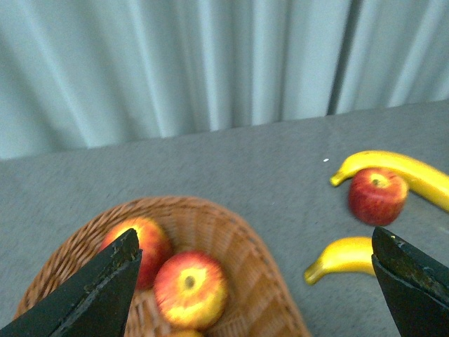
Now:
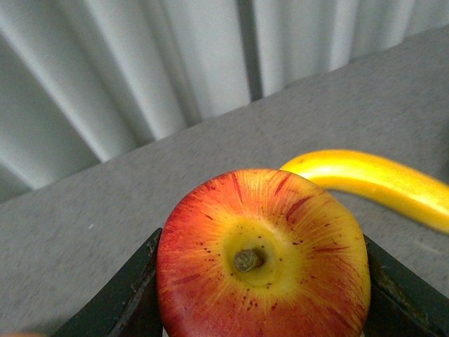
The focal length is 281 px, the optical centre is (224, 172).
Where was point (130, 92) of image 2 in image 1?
[251, 86]
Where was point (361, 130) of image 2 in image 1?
[407, 149]
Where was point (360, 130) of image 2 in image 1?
[407, 149]
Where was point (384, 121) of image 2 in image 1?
[425, 146]
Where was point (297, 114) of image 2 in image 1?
[361, 130]
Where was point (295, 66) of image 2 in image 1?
[364, 97]
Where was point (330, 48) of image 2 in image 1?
[393, 90]
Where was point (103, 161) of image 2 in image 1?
[213, 129]
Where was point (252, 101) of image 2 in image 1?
[327, 115]
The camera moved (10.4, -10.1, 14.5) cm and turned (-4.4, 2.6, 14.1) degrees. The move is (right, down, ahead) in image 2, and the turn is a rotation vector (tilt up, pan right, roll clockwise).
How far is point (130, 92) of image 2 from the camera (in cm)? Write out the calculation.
Match in image 1: (251, 86)
Lens distortion: small
With the camera's turn undone = (251, 86) rotated by (4.4, -2.6, -14.1) degrees = (214, 60)
Parallax in x = 214 - 130 = 84 px
Pixels from centre = 214 - 224 = -10 px
Depth = (focal length * move right - pixels from centre * move ahead) / parallax = (281 * 10.4 - (-10) * 14.5) / 84 = (2922.4 - (-145)) / 84 = 3067.4 / 84 = 36.5 cm
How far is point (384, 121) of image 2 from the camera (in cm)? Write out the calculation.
Match in image 1: (425, 146)
Lens distortion: small
With the camera's turn undone = (425, 146) rotated by (4.4, -2.6, -14.1) degrees = (395, 79)
Parallax in y = 79 - 121 = -42 px
Pixels from centre = 79 - 172 = -93 px
Depth = (focal length * move down - pixels from centre * move ahead) / parallax = (281 * (-10.1) - (-93) * 14.5) / (-42) = (-2838.1 - (-1348.5)) / (-42) = -1489.6 / (-42) = 35.5 cm
